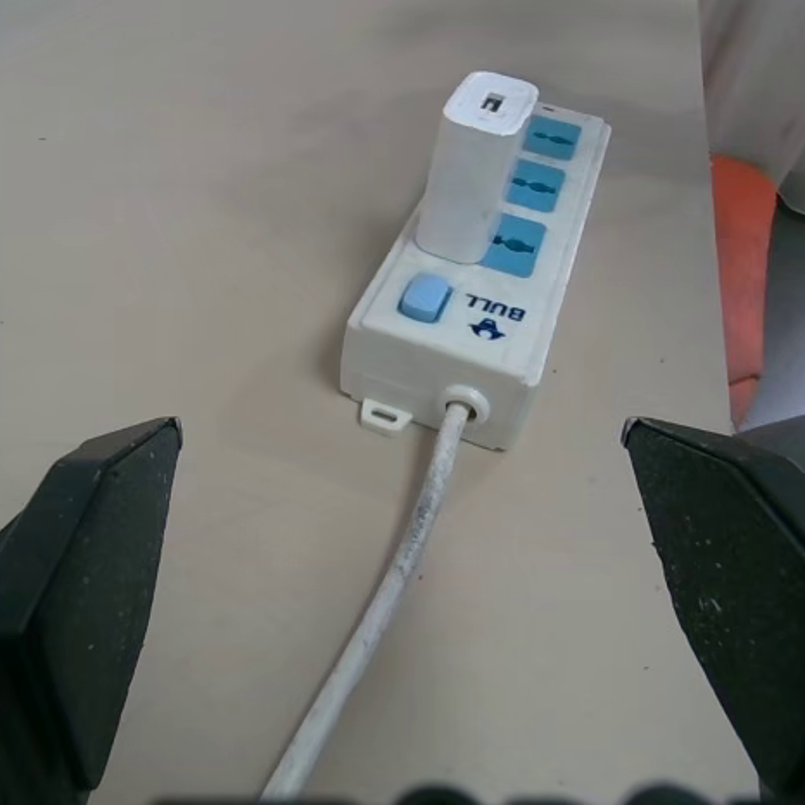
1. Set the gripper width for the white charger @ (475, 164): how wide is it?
About 2.2 cm
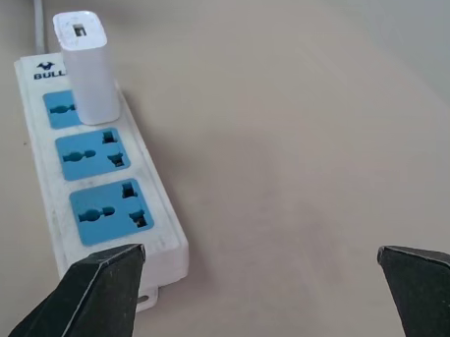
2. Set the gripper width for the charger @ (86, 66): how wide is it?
About 2.3 cm
